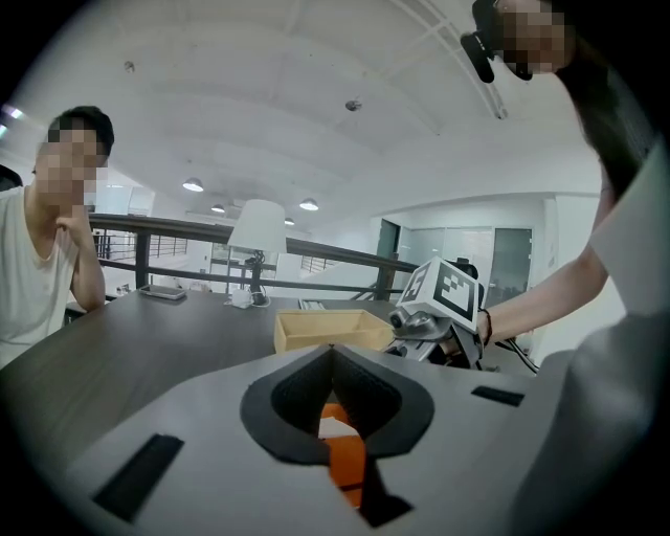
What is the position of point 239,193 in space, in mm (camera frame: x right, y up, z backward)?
(-3399, 2711, -4888)

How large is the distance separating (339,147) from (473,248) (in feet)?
12.68

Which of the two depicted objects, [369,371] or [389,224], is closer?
[369,371]

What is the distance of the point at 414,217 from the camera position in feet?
12.90

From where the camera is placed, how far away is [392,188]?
9.868 ft

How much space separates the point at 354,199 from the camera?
4100 mm

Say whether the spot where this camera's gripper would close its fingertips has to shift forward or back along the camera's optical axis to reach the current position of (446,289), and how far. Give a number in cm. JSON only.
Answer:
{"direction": "forward", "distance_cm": 2.9}

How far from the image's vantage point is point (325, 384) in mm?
88

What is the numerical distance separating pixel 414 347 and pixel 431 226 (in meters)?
4.82

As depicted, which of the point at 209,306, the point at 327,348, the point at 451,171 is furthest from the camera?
the point at 451,171

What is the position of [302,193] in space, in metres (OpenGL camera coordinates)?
(-1.082, 2.575, -5.052)

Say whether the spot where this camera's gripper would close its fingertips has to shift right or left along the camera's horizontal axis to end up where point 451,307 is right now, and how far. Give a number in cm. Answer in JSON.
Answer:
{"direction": "right", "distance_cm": 10.5}

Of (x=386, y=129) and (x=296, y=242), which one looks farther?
(x=386, y=129)

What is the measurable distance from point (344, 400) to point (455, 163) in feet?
10.23

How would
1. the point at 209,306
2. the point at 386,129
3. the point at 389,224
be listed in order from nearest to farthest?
the point at 209,306, the point at 386,129, the point at 389,224

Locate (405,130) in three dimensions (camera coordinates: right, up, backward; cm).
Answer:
(136.3, 262.0, -227.5)

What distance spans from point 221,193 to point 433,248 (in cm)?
704.9

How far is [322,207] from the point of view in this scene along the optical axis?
5349 mm

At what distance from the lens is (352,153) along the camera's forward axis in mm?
3193

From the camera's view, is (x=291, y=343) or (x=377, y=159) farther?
(x=377, y=159)

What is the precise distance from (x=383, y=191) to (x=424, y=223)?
170.3 cm

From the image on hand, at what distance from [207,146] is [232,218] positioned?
2925 millimetres

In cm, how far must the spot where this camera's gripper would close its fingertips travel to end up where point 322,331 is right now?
26.7

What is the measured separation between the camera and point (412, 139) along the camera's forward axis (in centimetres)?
246.1

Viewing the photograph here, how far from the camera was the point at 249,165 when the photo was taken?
365.7 centimetres

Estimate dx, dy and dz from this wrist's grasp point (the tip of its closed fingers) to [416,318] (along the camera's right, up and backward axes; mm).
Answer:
(87, -5, -55)

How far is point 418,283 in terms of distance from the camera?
180mm
